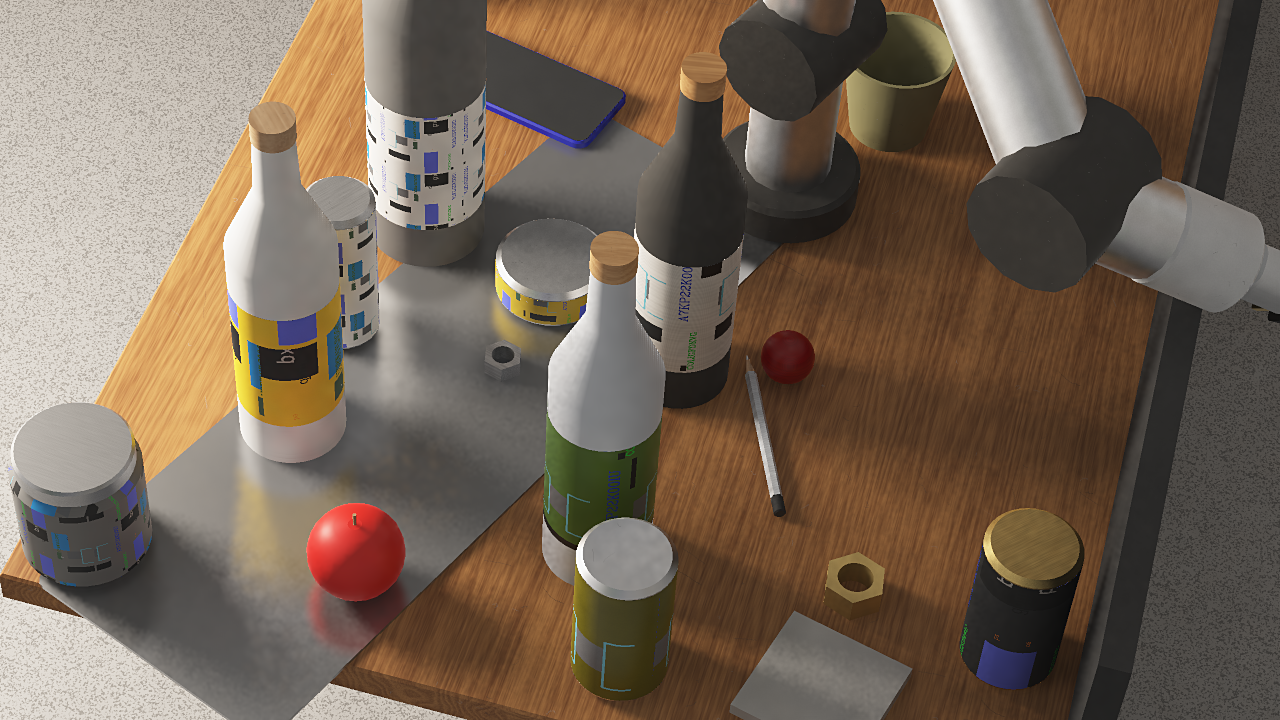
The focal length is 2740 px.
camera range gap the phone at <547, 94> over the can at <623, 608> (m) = 0.5
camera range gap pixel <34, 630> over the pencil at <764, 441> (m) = 0.6
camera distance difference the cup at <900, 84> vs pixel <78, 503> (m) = 0.4
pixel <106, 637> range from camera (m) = 2.6
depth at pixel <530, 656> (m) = 1.8
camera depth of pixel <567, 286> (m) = 2.0
